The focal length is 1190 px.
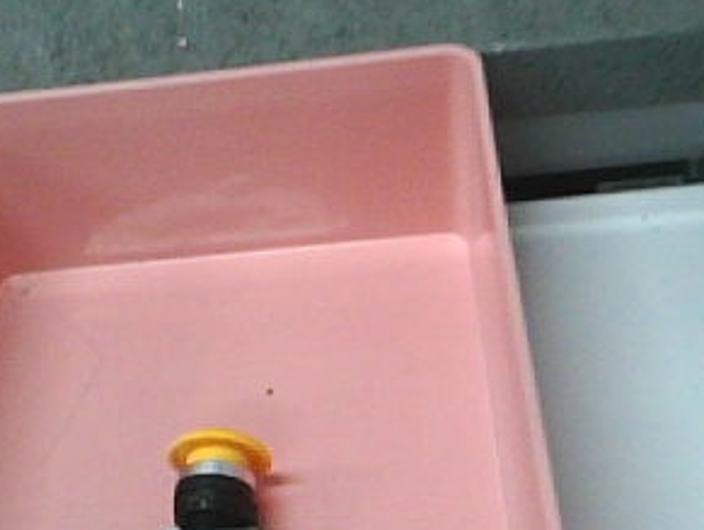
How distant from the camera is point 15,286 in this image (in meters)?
0.545

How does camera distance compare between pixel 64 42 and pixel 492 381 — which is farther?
pixel 64 42

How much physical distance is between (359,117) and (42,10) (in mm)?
162

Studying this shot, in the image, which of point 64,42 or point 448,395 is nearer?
point 448,395

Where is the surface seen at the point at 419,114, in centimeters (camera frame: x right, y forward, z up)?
(2.8, 49.1, 6.2)

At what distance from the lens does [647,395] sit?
1.565 ft

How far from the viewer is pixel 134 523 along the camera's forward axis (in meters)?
0.458

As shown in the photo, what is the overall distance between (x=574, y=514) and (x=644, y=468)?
3.4 cm

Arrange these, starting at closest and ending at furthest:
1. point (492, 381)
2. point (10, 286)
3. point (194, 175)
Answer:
point (492, 381), point (194, 175), point (10, 286)

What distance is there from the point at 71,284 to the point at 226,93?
0.418 ft

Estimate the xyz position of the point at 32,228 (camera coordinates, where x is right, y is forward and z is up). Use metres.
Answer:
(-0.143, 0.528, 0.016)

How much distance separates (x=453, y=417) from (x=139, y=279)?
0.161m

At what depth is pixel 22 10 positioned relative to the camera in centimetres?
53.9

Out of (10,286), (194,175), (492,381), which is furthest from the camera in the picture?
(10,286)

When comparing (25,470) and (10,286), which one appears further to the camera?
(10,286)

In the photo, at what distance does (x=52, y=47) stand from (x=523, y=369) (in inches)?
10.68

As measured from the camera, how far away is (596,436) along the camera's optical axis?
1.532 feet

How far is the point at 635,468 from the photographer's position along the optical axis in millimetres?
456

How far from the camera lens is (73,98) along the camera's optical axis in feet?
1.573

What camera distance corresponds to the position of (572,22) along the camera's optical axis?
0.492 meters

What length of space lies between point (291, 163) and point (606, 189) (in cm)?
15.3

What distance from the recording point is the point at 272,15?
51.7cm

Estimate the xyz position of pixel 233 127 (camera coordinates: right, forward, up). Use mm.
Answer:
(-49, 490, 57)
